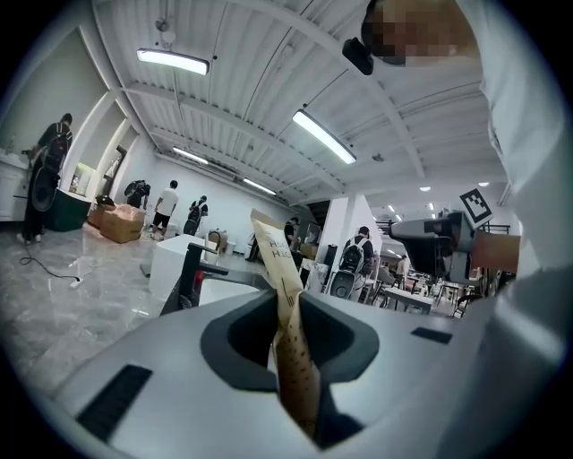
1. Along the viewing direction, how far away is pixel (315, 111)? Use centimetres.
Roughly 156.8 centimetres.
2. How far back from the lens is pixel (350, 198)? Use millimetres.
Roughly 3023 millimetres.
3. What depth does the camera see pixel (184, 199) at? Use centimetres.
376.0 centimetres, roughly.
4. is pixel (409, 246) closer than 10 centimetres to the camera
No
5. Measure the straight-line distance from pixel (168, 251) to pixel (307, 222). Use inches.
It's about 153.9 inches.
